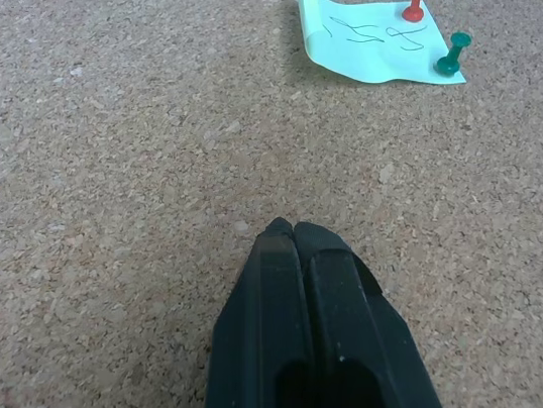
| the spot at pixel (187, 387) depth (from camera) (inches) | 3.4 |
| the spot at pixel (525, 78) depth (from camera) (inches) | 5.8 |
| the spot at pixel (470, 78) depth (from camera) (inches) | 5.7 |
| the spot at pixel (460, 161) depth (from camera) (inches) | 4.9 |
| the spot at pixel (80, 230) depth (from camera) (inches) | 4.1 |
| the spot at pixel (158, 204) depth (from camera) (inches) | 4.4 |
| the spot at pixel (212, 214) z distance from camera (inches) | 4.3 |
